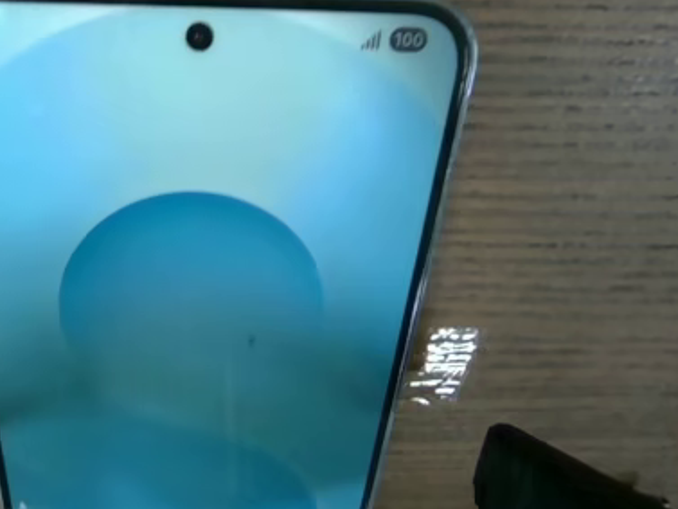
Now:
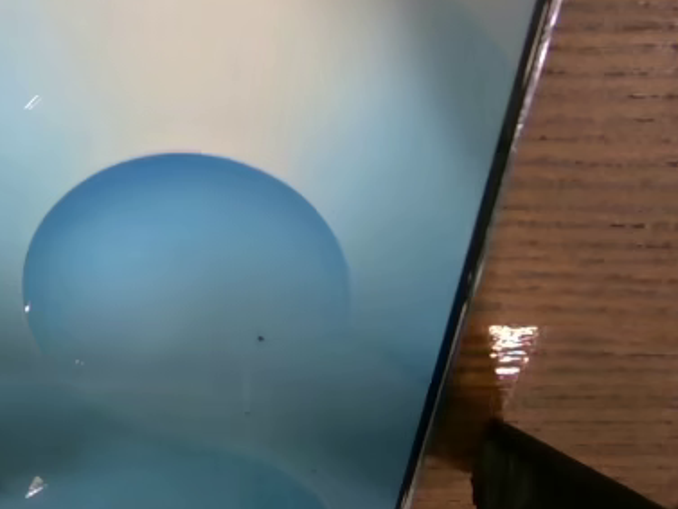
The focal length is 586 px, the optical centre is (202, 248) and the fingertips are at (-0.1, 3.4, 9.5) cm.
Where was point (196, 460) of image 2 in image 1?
[197, 446]
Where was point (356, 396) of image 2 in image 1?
[330, 389]
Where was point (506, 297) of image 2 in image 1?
[450, 304]
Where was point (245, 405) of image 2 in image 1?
[235, 399]
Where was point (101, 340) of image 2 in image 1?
[120, 343]
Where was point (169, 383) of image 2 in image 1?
[176, 379]
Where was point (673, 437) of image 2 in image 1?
[594, 422]
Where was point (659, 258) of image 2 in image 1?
[570, 270]
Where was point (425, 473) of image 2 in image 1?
[391, 458]
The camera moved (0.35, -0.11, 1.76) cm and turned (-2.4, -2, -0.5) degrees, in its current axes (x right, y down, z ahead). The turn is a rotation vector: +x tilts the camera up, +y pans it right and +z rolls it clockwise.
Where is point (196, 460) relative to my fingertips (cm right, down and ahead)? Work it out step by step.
In image 1: (197, 446)
Lens distortion: small
Without the rotation = (197, 446) rotated by (2.4, 2, 0.5) degrees = (216, 419)
Parallax in y = 419 − 460 = -41 px
Pixels from centre = 419 − 248 = 171 px
Depth = (focal length × move down − pixels from centre × move ahead) / parallax = (586 × (-0.11) − 171 × 1.76) / (-41) = (-64.46 − 300.96) / (-41) = -365.42 / (-41) = 8.9 cm
Right of the camera = (x − centre x) × depth / focal length = (196 − 202) × 8.9 / 586 = -0.1 cm
Down from the camera = (y − centre y) × depth / focal length = (460 − 248) × 8.9 / 586 = 3.2 cm
Offset = (right, down, depth) − fingertips = (-0.1, 3.2, 8.9) − (-0.1, 3.4, 9.5) = (0.0, -0.2, -0.6) cm
Would the fingertips close on that exact spot? yes
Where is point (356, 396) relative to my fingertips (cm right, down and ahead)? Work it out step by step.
In image 1: (330, 389)
Lens distortion: small
Without the rotation = (330, 389) rotated by (2.4, 2, 0.5) degrees = (349, 366)
Parallax in y = 366 − 396 = -30 px
Pixels from centre = 366 − 248 = 118 px
Depth = (focal length × move down − pixels from centre × move ahead) / parallax = (586 × (-0.11) − 118 × 1.76) / (-30) = (-64.46 − 207.68) / (-30) = -272.14 / (-30) = 9.1 cm
Right of the camera = (x − centre x) × depth / focal length = (356 − 202) × 9.1 / 586 = 2.4 cm
Down from the camera = (y − centre y) × depth / focal length = (396 − 248) × 9.1 / 586 = 2.3 cm
Offset = (right, down, depth) − fingertips = (2.4, 2.3, 9.1) − (-0.1, 3.4, 9.5) = (2.5, -1.1, -0.4) cm
Would the fingertips close on that exact spot? maybe
